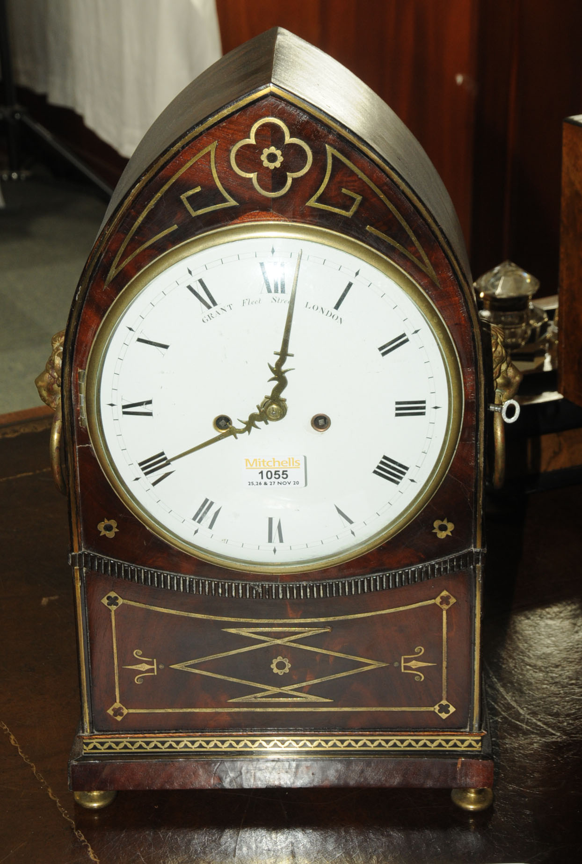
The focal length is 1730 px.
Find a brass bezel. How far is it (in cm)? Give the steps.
Pixel: (308, 237)
Opposite edges: (88, 369), (461, 397)
Apparent size = sqrt((461 - 88)^2 + (397 - 369)^2) = 374 px
Actual size ≈ 21.4 cm
Depth = focal length * actual size / apparent size = 1730 * 21.4 / 374 = 99.0 cm
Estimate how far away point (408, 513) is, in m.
1.026
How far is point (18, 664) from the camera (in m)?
1.225
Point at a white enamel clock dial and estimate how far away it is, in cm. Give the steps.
Pixel: (273, 396)
Opposite edges: (89, 383), (459, 412)
Apparent size = sqrt((459 - 89)^2 + (412 - 383)^2) = 371 px
Actual size ≈ 21.5 cm
Depth = focal length * actual size / apparent size = 1730 * 21.5 / 371 = 100.3 cm
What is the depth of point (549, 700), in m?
1.177
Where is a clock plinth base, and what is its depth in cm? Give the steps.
Pixel: (280, 771)
Opposite edges: (69, 771), (491, 771)
Apparent size = 491 - 69 = 422 px
Actual size ≈ 26.3 cm
Depth = focal length * actual size / apparent size = 1730 * 26.3 / 422 = 107.8 cm
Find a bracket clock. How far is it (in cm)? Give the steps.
Pixel: (280, 453)
Opposite edges: (274, 29), (280, 785)
Apparent size = sqrt((280 - 274)^2 + (785 - 29)^2) = 756 px
Actual size ≈ 44.5 cm
Depth = focal length * actual size / apparent size = 1730 * 44.5 / 756 = 101.8 cm
